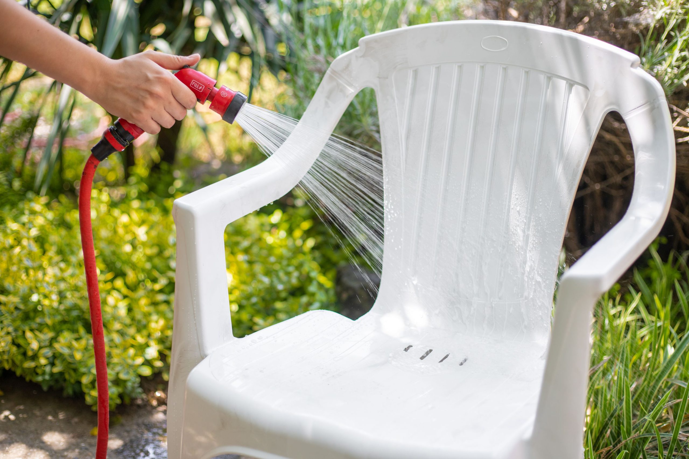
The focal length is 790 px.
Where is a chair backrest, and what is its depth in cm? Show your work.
Location: (485, 164)
Endpoints: (452, 331), (512, 23)
Span in pixels = sqrt((512 - 452)^2 + (331 - 23)^2) = 314 px
Physical span: about 43.9 cm
Depth = focal length * physical span / span in pixels = 790 * 43.9 / 314 = 110.4 cm
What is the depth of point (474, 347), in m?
1.062
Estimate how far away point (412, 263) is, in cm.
115.1
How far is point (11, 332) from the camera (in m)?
1.404
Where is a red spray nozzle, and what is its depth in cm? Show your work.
Location: (202, 94)
Endpoints: (91, 149), (238, 91)
Span in pixels = sqrt((238 - 91)^2 + (149 - 91)^2) = 158 px
Physical span: about 20.6 cm
Depth = focal length * physical span / span in pixels = 790 * 20.6 / 158 = 103.0 cm
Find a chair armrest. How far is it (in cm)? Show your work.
Location: (642, 200)
Endpoints: (599, 294), (665, 101)
Span in pixels = sqrt((665 - 599)^2 + (294 - 101)^2) = 204 px
Physical span: about 22.7 cm
Depth = focal length * physical span / span in pixels = 790 * 22.7 / 204 = 87.9 cm
